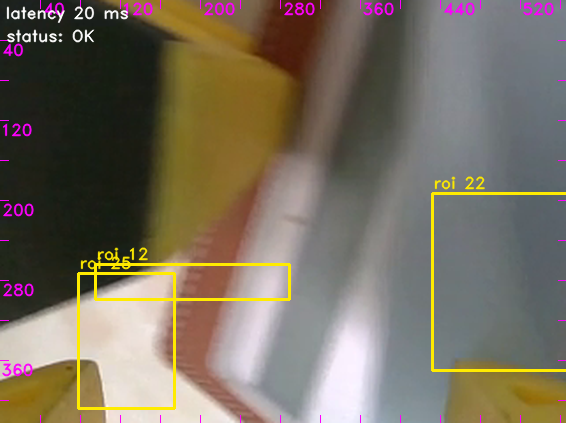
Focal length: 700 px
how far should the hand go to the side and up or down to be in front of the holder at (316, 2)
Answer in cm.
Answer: right: 1, up: 4
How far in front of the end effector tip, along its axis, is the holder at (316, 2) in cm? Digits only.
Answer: 5
